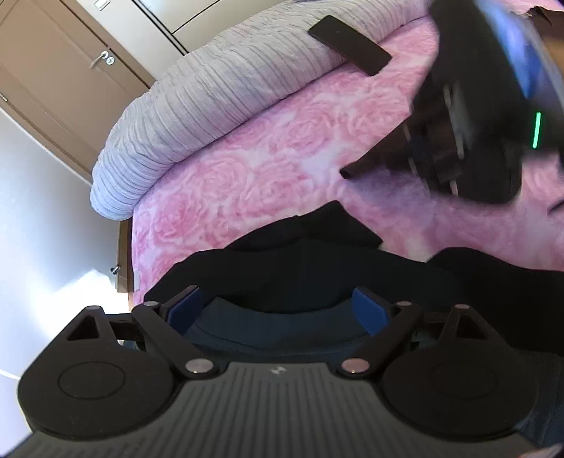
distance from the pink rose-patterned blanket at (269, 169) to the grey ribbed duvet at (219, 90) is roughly 201 mm
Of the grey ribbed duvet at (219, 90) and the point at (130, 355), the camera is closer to the point at (130, 355).
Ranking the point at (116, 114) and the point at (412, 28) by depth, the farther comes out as the point at (116, 114).
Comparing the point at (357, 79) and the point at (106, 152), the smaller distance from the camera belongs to the point at (357, 79).
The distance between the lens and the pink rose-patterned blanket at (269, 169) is 417 mm.
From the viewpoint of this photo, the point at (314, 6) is 458 mm away.
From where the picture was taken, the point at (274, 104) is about 509 mm away.
